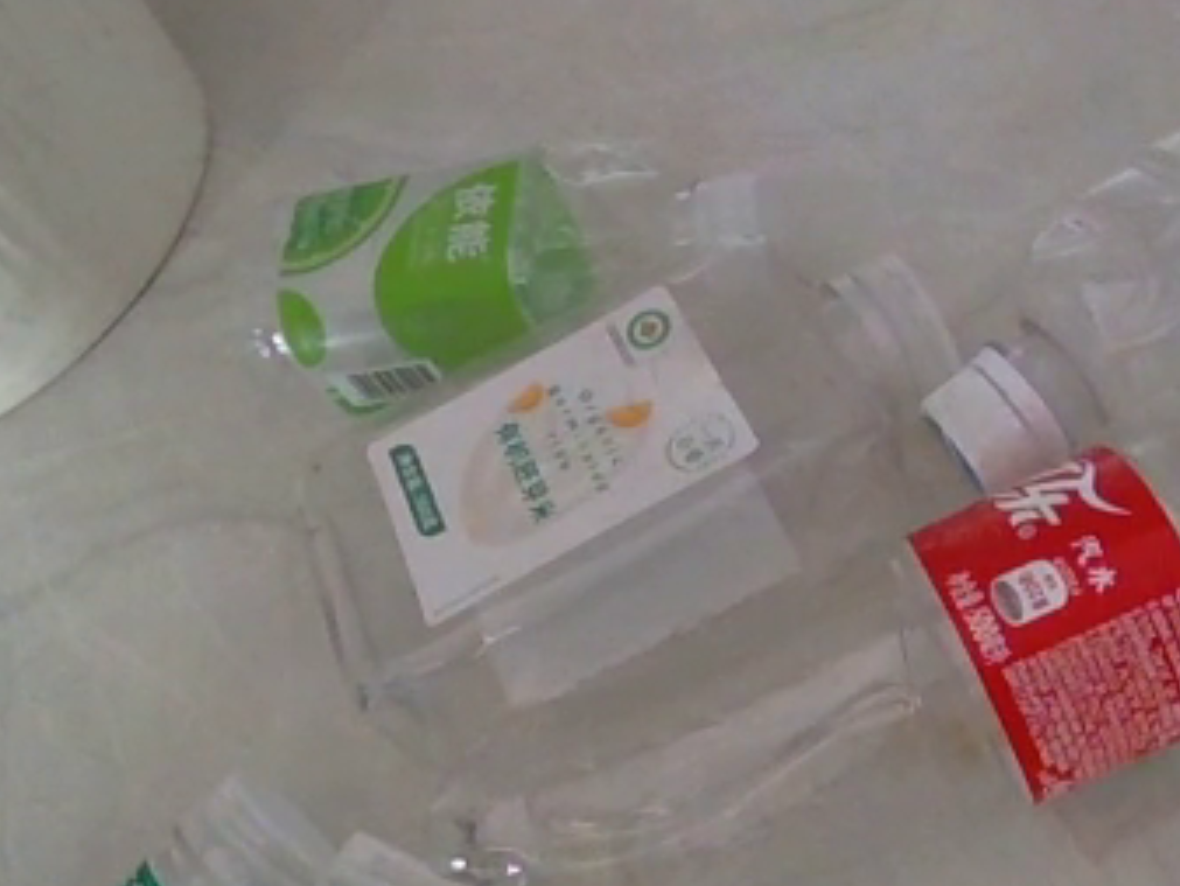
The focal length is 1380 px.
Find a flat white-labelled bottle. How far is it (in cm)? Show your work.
Pixel: (558, 495)
Edge pixels: (349, 672), (953, 354)
Apparent size = sqrt((953 - 349)^2 + (672 - 354)^2) = 683 px
Actual size: about 16.0 cm
Distance = focal length * actual size / apparent size = 1380 * 16.0 / 683 = 32.3 cm
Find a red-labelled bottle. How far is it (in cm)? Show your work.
Pixel: (1066, 635)
Edge pixels: (964, 509), (1074, 782)
Apparent size = sqrt((1074 - 964)^2 + (782 - 509)^2) = 294 px
Actual size: about 5.8 cm
Distance = focal length * actual size / apparent size = 1380 * 5.8 / 294 = 27.2 cm
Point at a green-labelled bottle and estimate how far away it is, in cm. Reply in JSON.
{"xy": [435, 250], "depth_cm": 37.4}
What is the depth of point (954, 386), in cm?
32.1
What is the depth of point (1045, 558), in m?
0.263
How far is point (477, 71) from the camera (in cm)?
49.9
